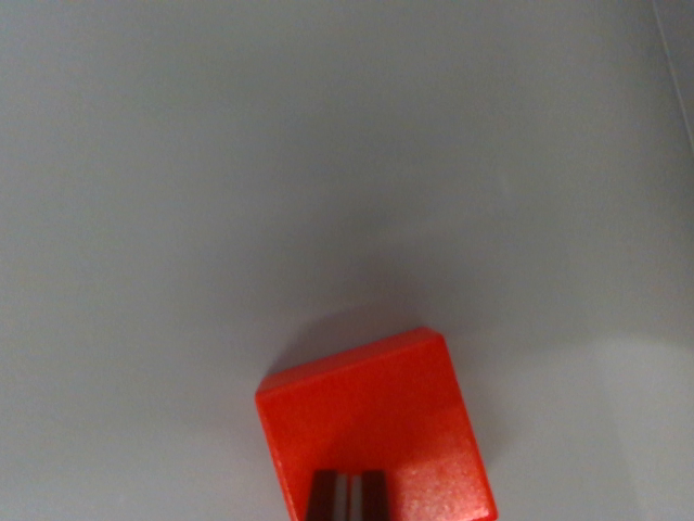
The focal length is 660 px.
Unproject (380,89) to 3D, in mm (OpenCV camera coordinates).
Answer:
(7, -44, 163)

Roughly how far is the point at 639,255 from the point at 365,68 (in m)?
0.08

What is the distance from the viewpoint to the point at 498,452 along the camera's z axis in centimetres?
17.0

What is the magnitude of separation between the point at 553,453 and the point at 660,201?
2.75 inches

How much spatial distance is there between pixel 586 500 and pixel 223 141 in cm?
12.9

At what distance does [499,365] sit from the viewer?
0.17 m

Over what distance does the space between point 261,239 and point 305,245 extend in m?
0.01

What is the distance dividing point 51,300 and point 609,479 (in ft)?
0.48

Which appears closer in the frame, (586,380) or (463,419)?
(463,419)

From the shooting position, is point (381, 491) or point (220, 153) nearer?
point (381, 491)

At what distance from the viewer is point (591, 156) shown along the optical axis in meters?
0.17

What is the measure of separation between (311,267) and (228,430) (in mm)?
45

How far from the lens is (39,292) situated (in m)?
0.16

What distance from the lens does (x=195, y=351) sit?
162mm

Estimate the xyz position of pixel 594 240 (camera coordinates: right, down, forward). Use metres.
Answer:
(0.062, -0.007, 0.169)

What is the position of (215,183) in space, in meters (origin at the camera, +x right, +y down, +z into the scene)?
(-0.033, -0.020, 0.161)

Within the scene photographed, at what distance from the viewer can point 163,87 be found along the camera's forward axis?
0.16 m

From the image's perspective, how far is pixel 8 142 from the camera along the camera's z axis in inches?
6.15

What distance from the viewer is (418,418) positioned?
146 mm

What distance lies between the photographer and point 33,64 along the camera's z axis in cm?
15.6
